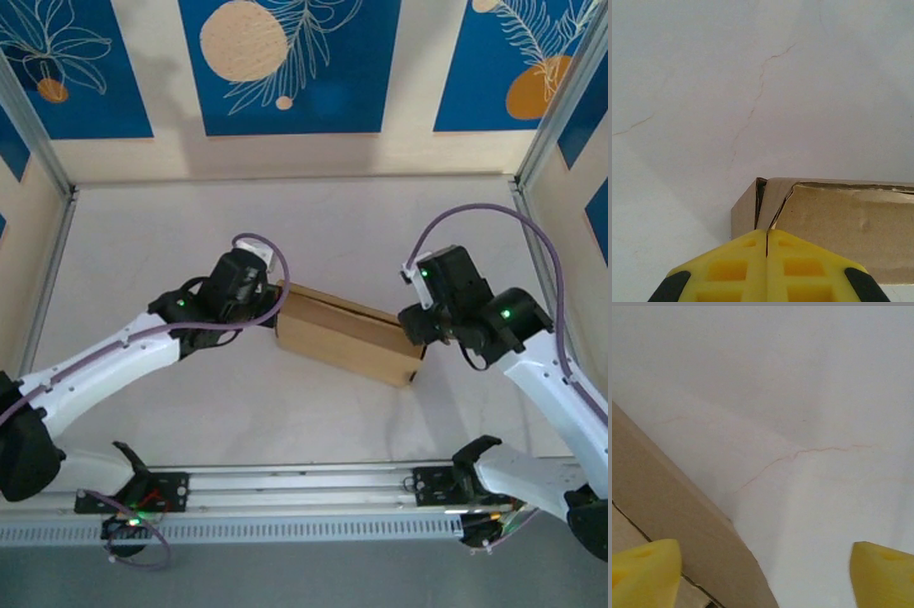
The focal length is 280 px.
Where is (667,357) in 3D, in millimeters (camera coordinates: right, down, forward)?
(-106, -111, 304)

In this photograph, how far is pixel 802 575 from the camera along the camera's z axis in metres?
0.312

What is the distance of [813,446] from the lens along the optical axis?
0.330 m

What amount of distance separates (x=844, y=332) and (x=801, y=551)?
10.96 inches

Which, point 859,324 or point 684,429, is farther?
point 859,324

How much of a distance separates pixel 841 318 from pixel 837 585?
1.087 ft

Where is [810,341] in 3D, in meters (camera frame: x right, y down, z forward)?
(0.059, -0.144, 0.343)

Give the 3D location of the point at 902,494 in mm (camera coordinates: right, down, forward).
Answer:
(177, 48, 349)

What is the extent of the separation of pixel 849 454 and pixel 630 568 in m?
0.305

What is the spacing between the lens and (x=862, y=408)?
1.144 ft

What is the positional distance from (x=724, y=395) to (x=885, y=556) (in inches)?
10.46

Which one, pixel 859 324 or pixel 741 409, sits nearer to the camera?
pixel 741 409

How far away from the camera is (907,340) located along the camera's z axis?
1.227ft

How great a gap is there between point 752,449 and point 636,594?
9.99 inches

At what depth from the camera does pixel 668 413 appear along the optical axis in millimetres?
298

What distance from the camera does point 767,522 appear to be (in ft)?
1.016

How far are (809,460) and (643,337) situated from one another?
0.233 metres

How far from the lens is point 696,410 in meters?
0.305

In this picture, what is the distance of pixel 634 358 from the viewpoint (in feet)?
0.971

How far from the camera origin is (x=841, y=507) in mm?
330
